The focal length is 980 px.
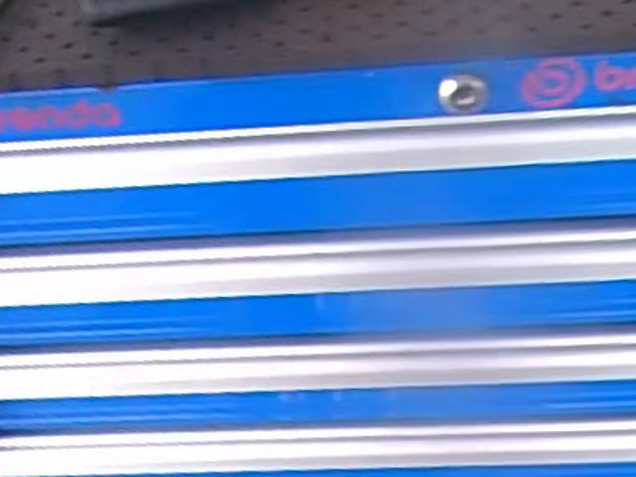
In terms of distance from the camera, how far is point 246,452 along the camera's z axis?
776 millimetres

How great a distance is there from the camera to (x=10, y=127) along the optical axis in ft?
1.495

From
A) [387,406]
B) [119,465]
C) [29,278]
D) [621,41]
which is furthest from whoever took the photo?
[387,406]

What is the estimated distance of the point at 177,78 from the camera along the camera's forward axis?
0.437 metres

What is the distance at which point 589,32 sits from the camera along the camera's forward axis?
431 mm

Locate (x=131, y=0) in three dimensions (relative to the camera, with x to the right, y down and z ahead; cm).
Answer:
(-8.6, -11.0, 44.3)

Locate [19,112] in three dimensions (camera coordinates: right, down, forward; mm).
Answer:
(-141, -59, 453)

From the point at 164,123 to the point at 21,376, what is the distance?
0.839 feet

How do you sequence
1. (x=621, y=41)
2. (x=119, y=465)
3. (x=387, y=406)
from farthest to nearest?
(x=387, y=406)
(x=119, y=465)
(x=621, y=41)

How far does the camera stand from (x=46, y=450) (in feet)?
2.222

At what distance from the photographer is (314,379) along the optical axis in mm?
753

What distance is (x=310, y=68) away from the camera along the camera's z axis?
0.437 m

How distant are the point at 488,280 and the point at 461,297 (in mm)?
30

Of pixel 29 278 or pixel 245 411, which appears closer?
pixel 29 278

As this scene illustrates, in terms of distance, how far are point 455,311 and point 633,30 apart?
1.124ft

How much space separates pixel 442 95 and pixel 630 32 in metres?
0.085

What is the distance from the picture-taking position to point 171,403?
737 millimetres

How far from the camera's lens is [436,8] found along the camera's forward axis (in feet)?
1.479

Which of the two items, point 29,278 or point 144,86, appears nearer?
point 144,86

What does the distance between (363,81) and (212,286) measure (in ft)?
0.936

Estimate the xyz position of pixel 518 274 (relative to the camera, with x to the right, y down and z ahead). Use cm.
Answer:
(14.3, 2.5, 71.0)

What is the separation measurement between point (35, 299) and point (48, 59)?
0.694 ft

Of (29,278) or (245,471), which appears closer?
(29,278)
